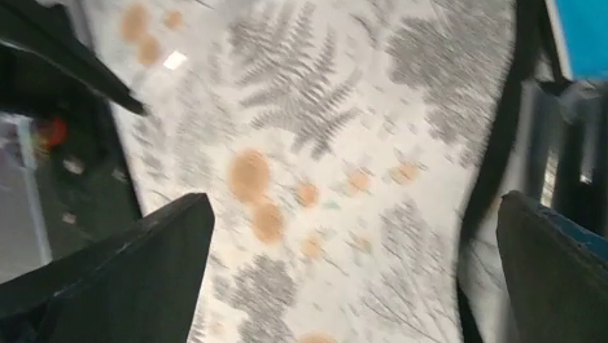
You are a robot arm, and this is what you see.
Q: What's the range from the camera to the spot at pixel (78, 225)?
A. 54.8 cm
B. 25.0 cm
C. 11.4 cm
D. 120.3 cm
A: A
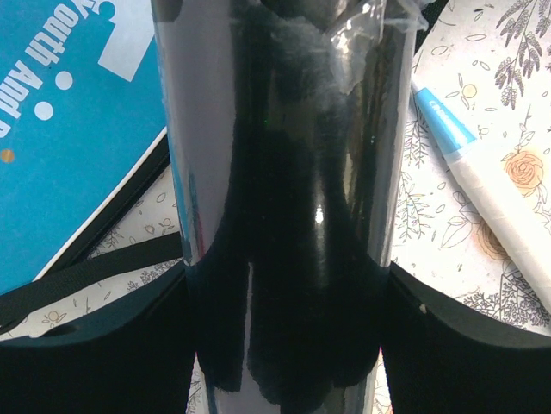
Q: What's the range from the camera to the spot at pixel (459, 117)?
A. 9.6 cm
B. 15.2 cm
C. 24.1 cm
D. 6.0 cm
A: C
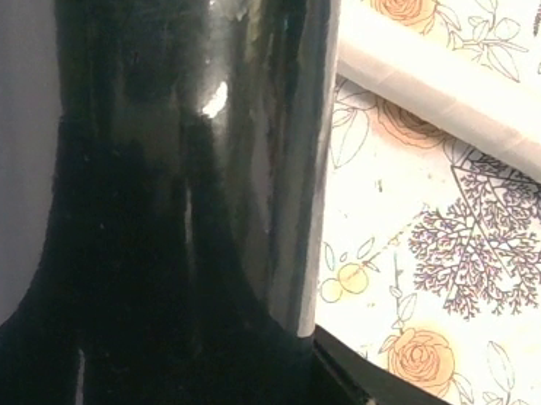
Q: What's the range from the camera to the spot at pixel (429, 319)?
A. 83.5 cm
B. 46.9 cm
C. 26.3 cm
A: C
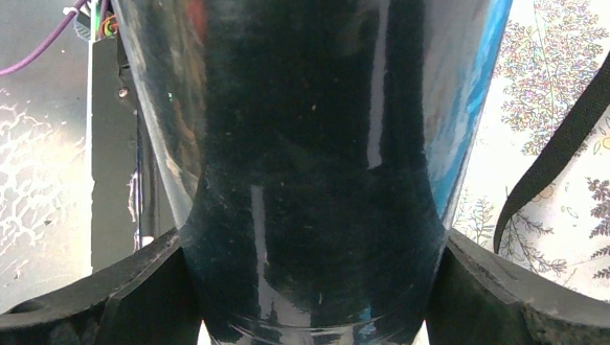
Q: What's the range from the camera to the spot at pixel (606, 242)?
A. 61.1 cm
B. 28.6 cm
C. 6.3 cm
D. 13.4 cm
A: B
